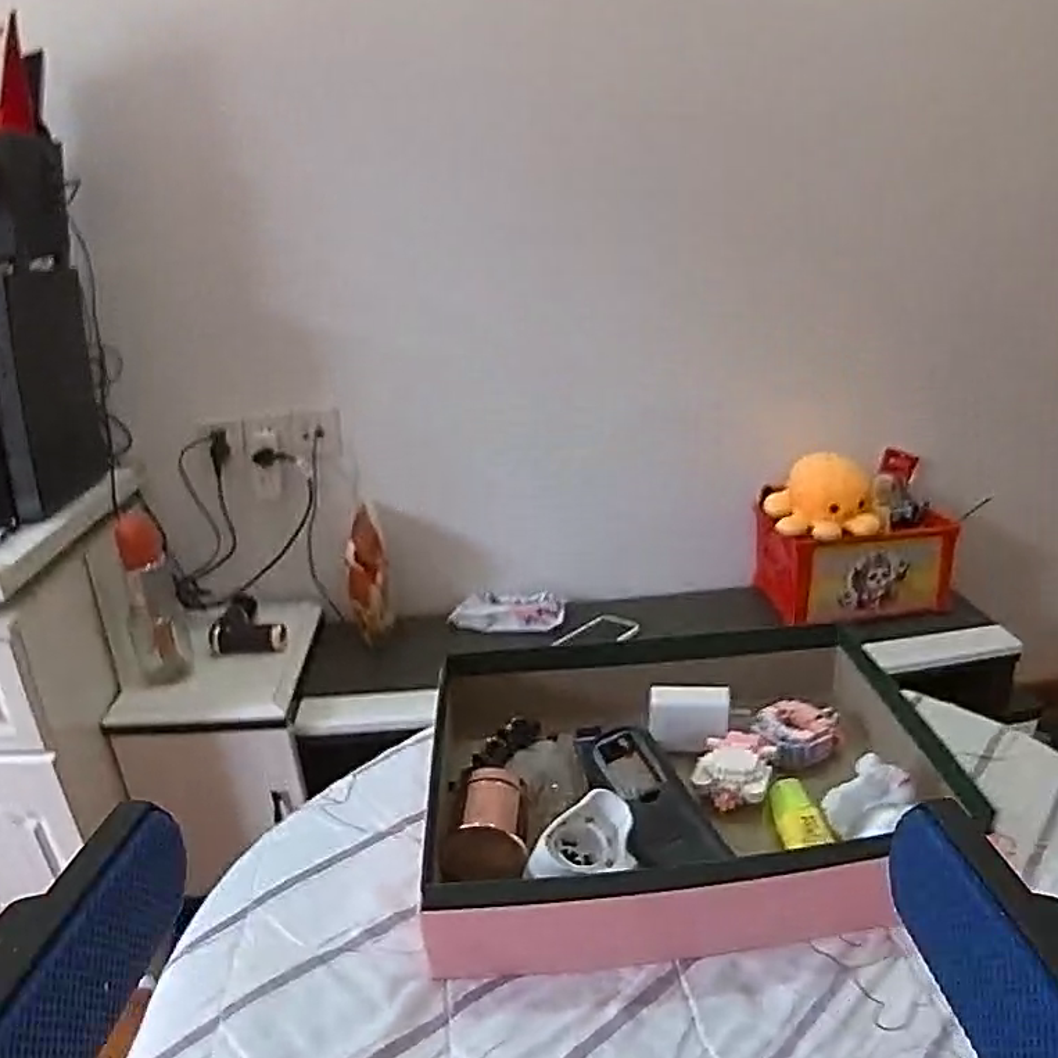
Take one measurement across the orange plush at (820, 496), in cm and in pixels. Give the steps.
Physical size ≈ 14.5 cm
Opposite edges: (815, 452), (826, 540)
Size in pixels = √((826 − 815)² + (540 − 452)²) = 89 px
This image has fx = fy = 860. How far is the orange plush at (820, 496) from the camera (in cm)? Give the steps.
Distance from the camera = focal length × physical size ÷ size in pixels = 860 × 14.5 ÷ 89 = 140.1 cm
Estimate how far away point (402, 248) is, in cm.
132.3
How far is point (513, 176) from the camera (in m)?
1.299
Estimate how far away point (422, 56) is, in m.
1.220
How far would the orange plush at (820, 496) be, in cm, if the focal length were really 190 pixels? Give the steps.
Distance from the camera = focal length × physical size ÷ size in pixels = 190 × 14.5 ÷ 89 = 31.0 cm
